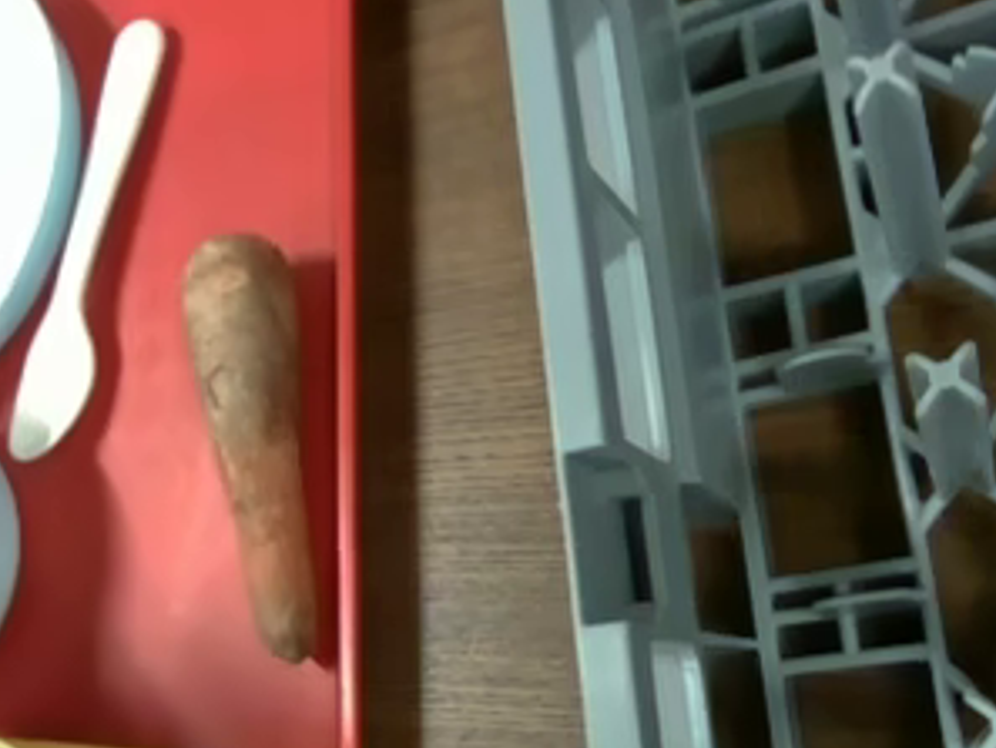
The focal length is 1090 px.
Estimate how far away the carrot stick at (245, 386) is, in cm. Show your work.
Real size ≈ 12.0 cm
Opposite edges: (232, 235), (270, 649)
Size in the image = √((270 − 232)² + (649 − 235)²) = 416 px
Distance = focal length × real size ÷ size in the image = 1090 × 12.0 ÷ 416 = 31.4 cm
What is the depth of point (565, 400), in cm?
18.5
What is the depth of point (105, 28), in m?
0.396
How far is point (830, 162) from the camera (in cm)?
27.0
